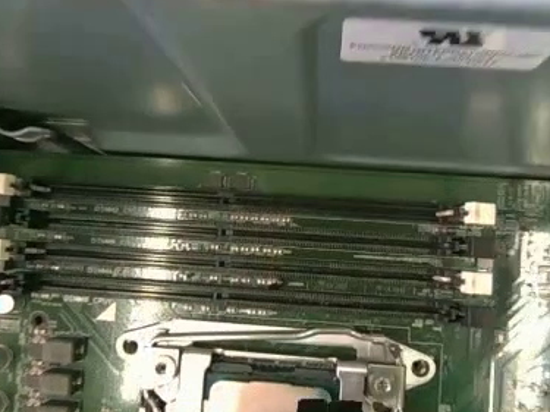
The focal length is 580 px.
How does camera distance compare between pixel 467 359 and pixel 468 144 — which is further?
pixel 467 359

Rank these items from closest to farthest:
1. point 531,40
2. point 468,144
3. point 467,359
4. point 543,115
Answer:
point 531,40
point 543,115
point 468,144
point 467,359

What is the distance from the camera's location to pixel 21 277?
184 mm

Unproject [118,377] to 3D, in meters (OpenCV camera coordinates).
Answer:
(-0.051, 0.056, 0.191)

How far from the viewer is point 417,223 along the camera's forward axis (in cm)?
18.7

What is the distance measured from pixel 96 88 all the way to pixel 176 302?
8.4 centimetres

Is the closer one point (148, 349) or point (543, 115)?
point (543, 115)

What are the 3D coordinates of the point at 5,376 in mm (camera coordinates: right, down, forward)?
(-89, 56, 193)

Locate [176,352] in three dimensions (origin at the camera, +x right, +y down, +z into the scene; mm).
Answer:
(-31, 47, 187)

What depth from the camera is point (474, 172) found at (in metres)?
0.178

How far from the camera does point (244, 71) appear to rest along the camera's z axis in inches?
4.07

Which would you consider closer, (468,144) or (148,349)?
(468,144)

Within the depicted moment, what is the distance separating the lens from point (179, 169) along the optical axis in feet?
0.636

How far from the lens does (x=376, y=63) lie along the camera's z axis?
92mm

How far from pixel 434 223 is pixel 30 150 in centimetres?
13.6

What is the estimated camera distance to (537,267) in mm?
186

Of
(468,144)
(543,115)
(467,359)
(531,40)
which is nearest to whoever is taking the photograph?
(531,40)

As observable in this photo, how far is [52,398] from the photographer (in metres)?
0.192

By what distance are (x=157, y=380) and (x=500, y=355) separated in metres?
0.110

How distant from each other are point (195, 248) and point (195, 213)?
1.2 cm

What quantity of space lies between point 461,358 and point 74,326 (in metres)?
0.126

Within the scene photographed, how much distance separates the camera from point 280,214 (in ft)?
0.625
